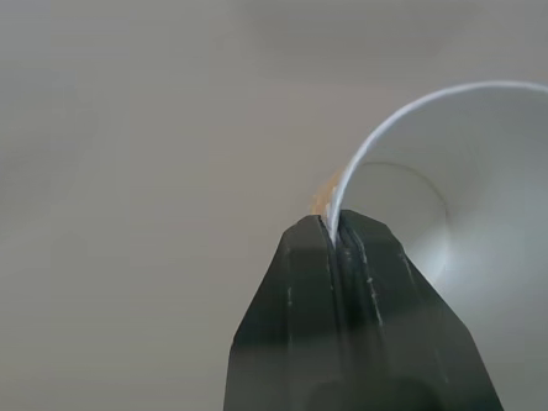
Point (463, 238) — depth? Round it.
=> 16 cm.
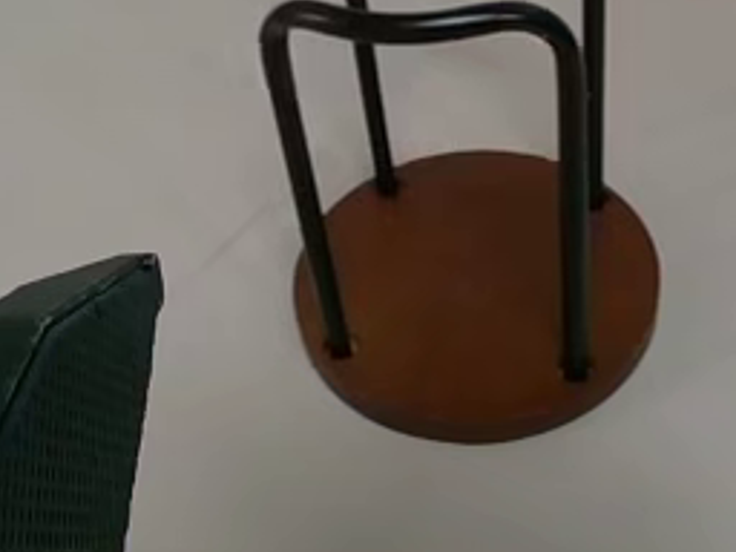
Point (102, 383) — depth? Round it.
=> 9 cm.
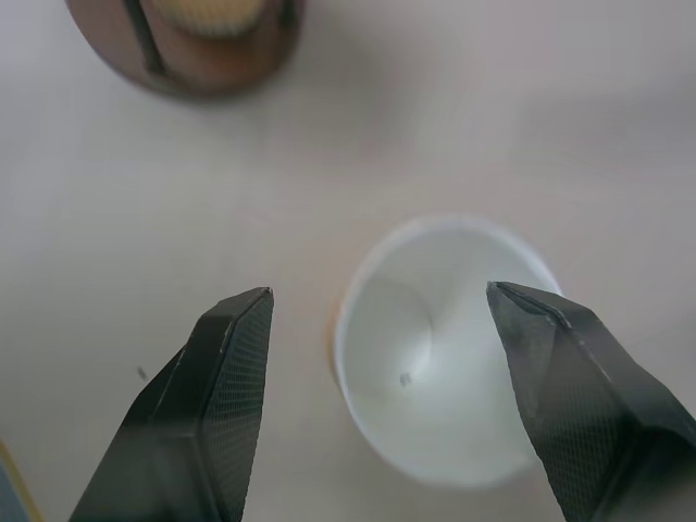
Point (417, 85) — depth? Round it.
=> 23 cm.
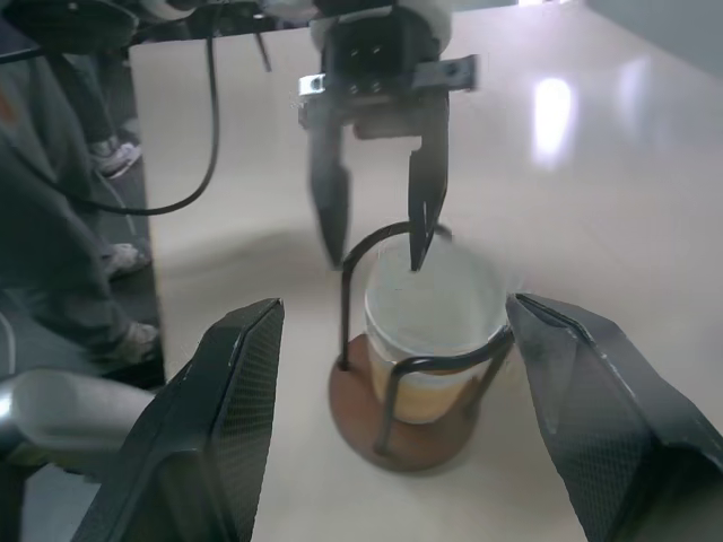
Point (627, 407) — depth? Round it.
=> 6 cm.
